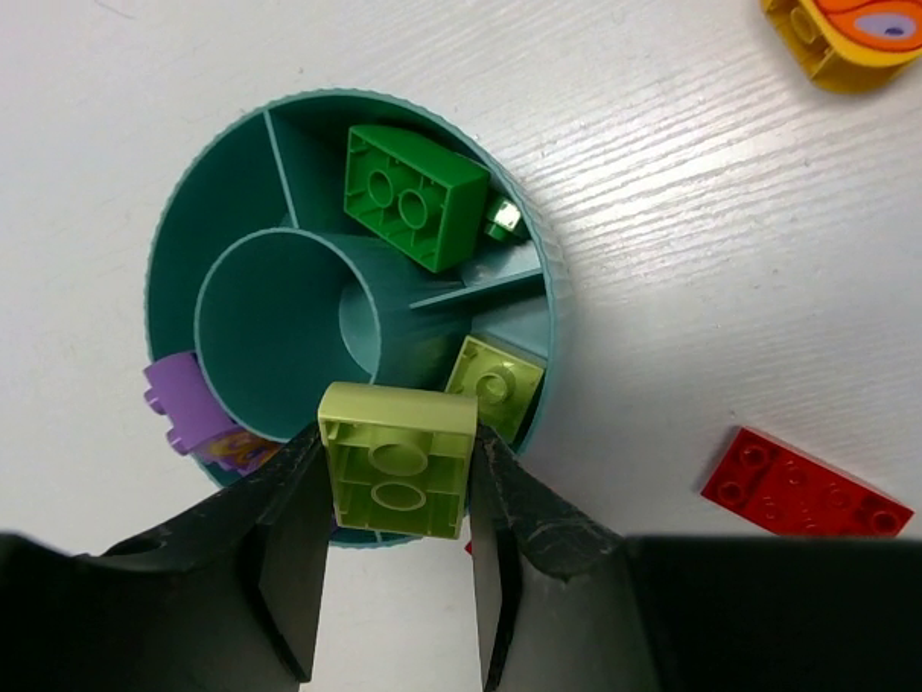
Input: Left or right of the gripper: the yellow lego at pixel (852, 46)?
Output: Right
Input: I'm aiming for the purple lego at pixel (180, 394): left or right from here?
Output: Left
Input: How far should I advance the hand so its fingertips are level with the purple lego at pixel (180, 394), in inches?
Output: 1.1 inches
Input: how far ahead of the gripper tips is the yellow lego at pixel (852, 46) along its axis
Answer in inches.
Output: 4.7 inches
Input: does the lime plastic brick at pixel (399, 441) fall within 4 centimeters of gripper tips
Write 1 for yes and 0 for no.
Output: 1
